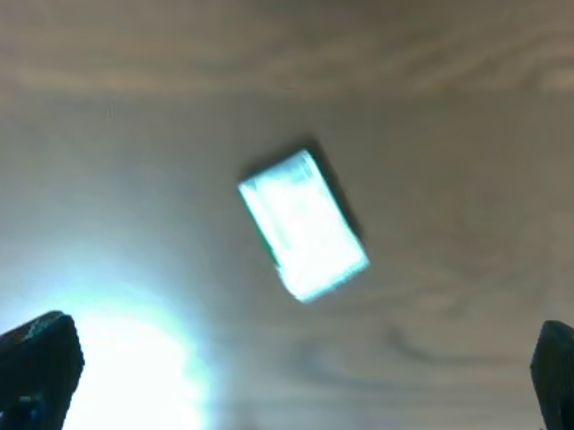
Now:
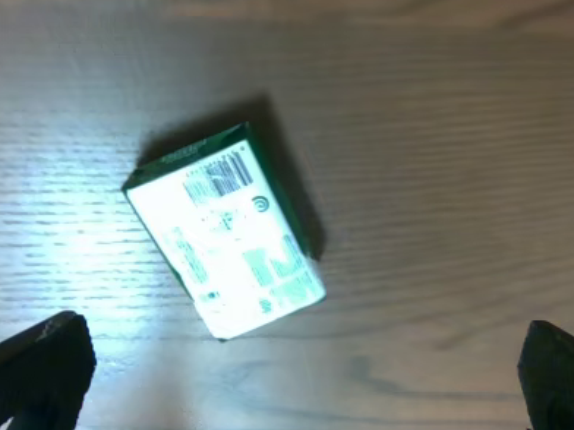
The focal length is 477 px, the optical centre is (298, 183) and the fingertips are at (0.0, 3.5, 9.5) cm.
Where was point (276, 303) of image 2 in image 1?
[337, 269]
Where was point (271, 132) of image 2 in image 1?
[321, 155]
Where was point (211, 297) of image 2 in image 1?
[293, 262]
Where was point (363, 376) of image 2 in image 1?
[396, 344]
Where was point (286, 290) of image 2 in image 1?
[343, 258]
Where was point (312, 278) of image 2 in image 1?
[359, 250]
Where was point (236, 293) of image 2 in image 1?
[310, 258]
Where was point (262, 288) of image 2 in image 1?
[327, 256]
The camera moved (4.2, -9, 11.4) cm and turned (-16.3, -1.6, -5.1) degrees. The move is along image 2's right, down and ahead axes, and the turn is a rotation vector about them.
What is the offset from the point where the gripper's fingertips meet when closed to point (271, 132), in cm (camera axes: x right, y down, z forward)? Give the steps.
Match in image 1: (321, 155)
Lens distortion: small
Corrected for the turn = (321, 155) rotated by (16.3, 1.6, 5.1) degrees = (345, 16)
Shift in y = 16 - 132 = -116 px
Pixels from centre = 16 - 183 = -167 px
Depth = (focal length × move down - pixels from centre × move ahead) / shift = (477 × (-9) - (-167) × 11.4) / (-116) = (-4293 - (-1903.8)) / (-116) = -2389.2 / (-116) = 20.6 cm
Right of the camera = (x - centre x) × depth / focal length = (271 - 298) × 20.6 / 477 = -1.2 cm
Down from the camera = (y - centre y) × depth / focal length = (132 - 183) × 20.6 / 477 = -2.2 cm
Offset = (right, down, depth) - fingertips = (-1.2, -2.2, 20.6) - (0.0, 3.5, 9.5) = (-1.2, -5.7, 11.1) cm
Between the fingers? no
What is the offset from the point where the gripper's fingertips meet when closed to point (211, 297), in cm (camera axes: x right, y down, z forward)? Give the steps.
Match in image 1: (293, 262)
Lens distortion: small
Corrected for the turn = (293, 262) rotated by (16.3, 1.6, 5.1) degrees = (305, 125)
Shift in y = 125 - 297 = -172 px
Pixels from centre = 125 - 183 = -58 px
Depth = (focal length × move down - pixels from centre × move ahead) / shift = (477 × (-9) - (-58) × 11.4) / (-172) = (-4293 - (-661.2)) / (-172) = -3631.8 / (-172) = 21.1 cm
Right of the camera = (x - centre x) × depth / focal length = (211 - 298) × 21.1 / 477 = -3.8 cm
Down from the camera = (y - centre y) × depth / focal length = (297 - 183) × 21.1 / 477 = 5.0 cm
Offset = (right, down, depth) - fingertips = (-3.8, 5.0, 21.1) - (0.0, 3.5, 9.5) = (-3.8, 1.5, 11.6) cm
Between the fingers? no
